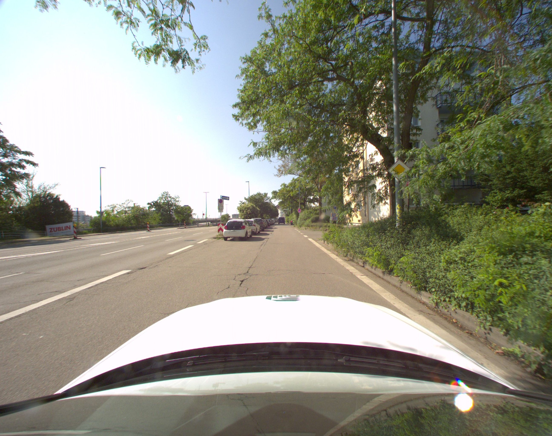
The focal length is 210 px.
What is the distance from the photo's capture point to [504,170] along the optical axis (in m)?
15.9

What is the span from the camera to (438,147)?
2.71 m

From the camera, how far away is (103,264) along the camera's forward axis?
24.2 ft

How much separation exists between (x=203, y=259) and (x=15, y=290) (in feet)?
14.7

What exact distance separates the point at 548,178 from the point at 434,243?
17006 millimetres

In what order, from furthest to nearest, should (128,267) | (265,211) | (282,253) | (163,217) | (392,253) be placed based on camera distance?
(163,217) → (265,211) → (282,253) → (128,267) → (392,253)

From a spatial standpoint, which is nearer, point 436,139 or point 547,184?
point 436,139

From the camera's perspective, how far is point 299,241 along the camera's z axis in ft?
44.4

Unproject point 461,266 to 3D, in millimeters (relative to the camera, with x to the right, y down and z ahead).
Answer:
(2643, 714, 3001)

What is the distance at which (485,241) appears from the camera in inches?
125

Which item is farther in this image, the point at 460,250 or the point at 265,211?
the point at 265,211

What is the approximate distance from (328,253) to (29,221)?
3814 cm

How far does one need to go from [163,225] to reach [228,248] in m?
51.7

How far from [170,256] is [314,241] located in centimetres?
799

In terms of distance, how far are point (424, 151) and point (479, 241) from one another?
1540mm

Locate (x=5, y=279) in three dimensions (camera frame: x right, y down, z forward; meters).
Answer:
(-7.35, 1.65, 5.53)

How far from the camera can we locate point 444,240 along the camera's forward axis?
14.2ft

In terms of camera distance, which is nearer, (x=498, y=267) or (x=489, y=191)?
(x=498, y=267)

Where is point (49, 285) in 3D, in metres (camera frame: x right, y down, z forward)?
(-5.60, 1.64, 5.02)

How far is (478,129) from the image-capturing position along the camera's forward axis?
2.41 meters

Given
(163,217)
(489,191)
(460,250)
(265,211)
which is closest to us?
(460,250)

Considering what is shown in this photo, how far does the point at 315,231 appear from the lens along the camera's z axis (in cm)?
2233

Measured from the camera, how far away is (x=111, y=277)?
554cm
